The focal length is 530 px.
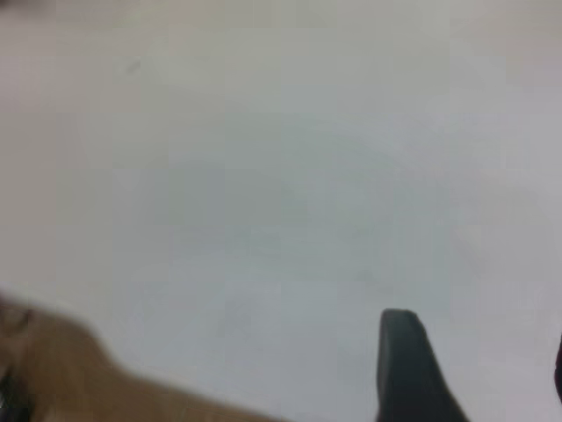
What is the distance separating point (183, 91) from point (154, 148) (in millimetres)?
70

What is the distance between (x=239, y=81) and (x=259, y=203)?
0.140 m

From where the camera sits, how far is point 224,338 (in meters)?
0.422

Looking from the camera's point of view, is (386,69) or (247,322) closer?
(247,322)

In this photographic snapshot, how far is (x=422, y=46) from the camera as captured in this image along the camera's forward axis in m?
0.564

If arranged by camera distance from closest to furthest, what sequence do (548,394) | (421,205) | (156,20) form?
(548,394) < (421,205) < (156,20)

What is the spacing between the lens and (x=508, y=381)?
414mm

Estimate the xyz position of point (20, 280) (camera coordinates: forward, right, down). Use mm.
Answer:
(439, -208, 53)

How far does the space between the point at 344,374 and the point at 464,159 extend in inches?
9.17

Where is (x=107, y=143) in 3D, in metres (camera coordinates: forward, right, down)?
(0.500, -0.157, -0.067)

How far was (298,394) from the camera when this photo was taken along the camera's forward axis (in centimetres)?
40.5

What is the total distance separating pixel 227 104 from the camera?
0.524m

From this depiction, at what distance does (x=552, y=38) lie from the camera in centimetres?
57.4

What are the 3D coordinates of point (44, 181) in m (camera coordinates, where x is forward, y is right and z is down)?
(0.481, -0.207, -0.030)

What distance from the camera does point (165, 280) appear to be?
1.452ft

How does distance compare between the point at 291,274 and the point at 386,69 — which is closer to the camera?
the point at 291,274

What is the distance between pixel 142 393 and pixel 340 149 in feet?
0.893

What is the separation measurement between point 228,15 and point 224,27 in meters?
0.018

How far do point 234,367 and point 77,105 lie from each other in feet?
0.963

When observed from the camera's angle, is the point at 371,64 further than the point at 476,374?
Yes

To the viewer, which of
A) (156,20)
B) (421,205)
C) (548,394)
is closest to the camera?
(548,394)

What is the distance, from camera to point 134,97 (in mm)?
524

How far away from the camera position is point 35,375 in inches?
16.02
